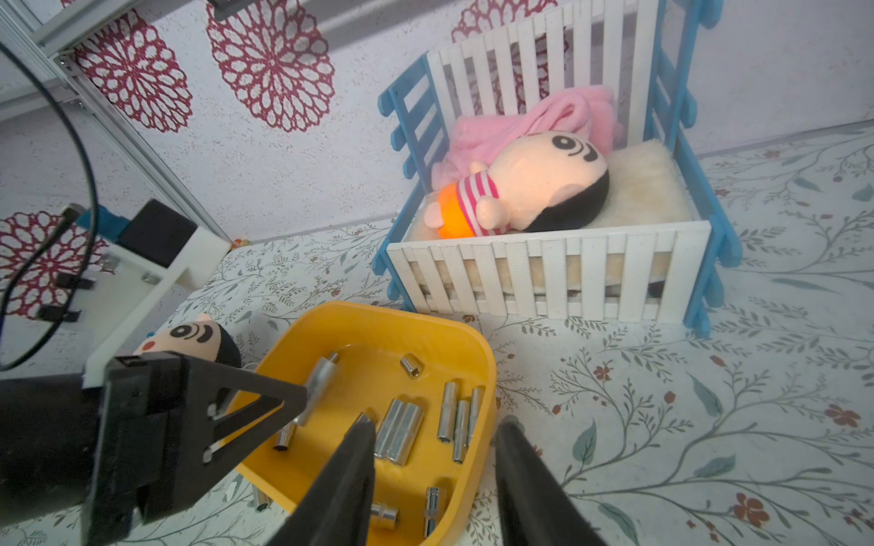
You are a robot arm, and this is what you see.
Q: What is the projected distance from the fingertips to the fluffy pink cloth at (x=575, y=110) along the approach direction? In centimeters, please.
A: 29.6 centimeters ahead.
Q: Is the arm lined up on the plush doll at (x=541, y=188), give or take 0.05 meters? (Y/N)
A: N
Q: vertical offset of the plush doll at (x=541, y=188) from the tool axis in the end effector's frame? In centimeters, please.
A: Shift 2.4 centimeters up.
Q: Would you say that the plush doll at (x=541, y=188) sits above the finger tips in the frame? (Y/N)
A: Y.
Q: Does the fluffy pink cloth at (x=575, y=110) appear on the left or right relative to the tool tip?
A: Right, no doubt.
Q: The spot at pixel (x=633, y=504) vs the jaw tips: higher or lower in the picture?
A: In the picture, the spot at pixel (x=633, y=504) appears lower than the jaw tips.
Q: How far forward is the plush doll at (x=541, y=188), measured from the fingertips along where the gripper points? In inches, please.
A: It's 8.5 inches.
